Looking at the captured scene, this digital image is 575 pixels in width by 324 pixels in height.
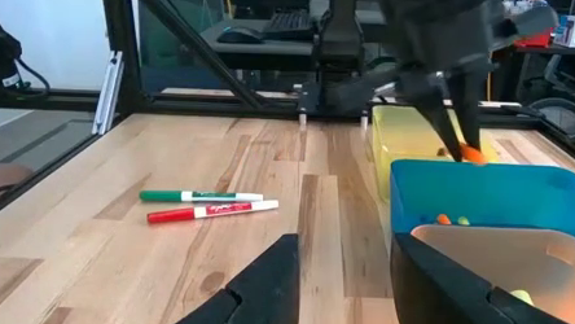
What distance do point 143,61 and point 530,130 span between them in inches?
28.12

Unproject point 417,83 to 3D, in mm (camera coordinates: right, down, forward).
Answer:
(104, -62, 332)

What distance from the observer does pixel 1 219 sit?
44.2 cm

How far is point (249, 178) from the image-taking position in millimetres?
538

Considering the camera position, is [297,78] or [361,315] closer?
[361,315]

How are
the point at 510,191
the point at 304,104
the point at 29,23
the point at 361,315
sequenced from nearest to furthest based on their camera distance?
the point at 361,315 < the point at 510,191 < the point at 304,104 < the point at 29,23

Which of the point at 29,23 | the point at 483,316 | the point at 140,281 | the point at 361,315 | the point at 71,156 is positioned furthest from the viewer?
the point at 29,23

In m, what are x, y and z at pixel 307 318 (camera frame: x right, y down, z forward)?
(0.016, 0.119, 0.317)

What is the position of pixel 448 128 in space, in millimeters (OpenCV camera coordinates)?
(138, -28, 352)

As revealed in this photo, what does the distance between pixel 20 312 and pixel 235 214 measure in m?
0.207

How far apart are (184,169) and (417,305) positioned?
19.91 inches

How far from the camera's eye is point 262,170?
56.0 cm

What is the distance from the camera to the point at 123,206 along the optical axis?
18.50 inches

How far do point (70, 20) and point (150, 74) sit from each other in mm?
2840

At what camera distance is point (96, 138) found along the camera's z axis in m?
0.662

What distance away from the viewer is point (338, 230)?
0.431 m

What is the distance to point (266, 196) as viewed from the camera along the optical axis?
1.624 ft

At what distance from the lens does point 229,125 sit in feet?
2.389

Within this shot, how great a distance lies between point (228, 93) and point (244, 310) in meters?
0.802

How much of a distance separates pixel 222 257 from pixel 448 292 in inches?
13.17

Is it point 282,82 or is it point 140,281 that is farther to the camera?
point 282,82

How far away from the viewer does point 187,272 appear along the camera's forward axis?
0.367 m

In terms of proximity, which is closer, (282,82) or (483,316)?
(483,316)
